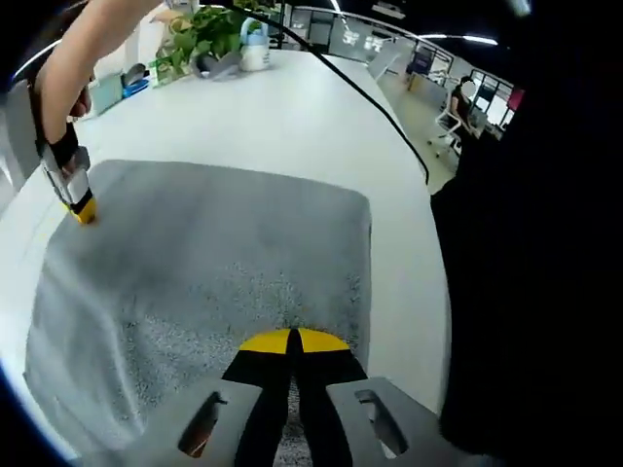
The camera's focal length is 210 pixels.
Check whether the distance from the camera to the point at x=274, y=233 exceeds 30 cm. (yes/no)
no
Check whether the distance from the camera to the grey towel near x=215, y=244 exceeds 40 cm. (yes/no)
no
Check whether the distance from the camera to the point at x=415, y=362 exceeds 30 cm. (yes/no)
no
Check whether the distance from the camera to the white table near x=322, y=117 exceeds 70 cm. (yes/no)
no
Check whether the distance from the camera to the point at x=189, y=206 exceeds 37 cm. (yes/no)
no
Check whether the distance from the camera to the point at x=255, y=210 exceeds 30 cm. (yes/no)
no
